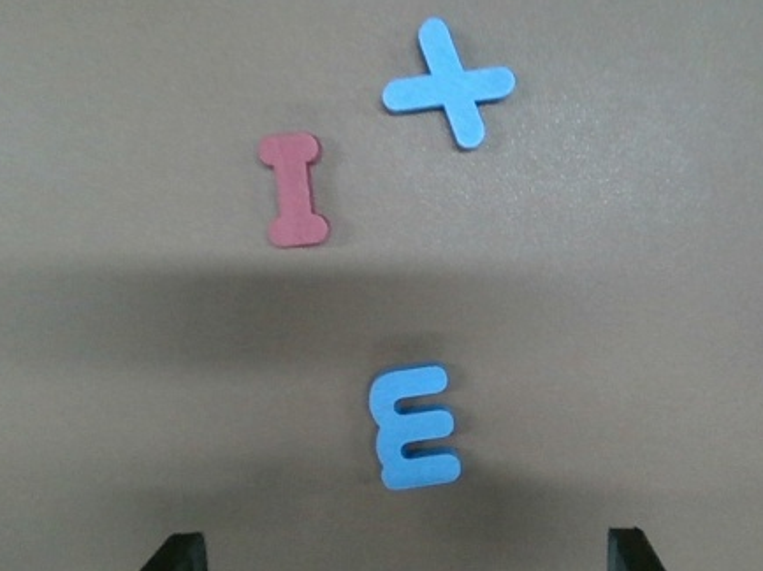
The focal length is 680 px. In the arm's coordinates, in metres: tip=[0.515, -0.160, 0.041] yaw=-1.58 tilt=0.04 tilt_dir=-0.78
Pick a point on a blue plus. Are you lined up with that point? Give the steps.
Blue plus: pixel (452, 88)
Spot straight below the gripper: (413, 481)
Error right in the picture ≈ 0.014 m
Error up in the picture ≈ 0.115 m
Picture right, in the arm's axes = (cos(yaw), sin(yaw)) = (cos(-1.58), sin(-1.58)) = (-0.009, -1.000)
Picture up, in the arm's axes = (-sin(yaw), cos(yaw)) = (1.000, -0.009)
Move = error right × picture right + error up × picture up = 0.014 × (-0.009, -1.000) + 0.115 × (1.000, -0.009) = (0.115, -0.015) m
Goal = tip + move = (0.515, -0.160) + (0.115, -0.015) = (0.630, -0.175) m
Distance to move = √(0.115² + (-0.015)²) = 0.116 m
Lined up (within 0.02 m)? 0.116 ≥ 0.02, so no
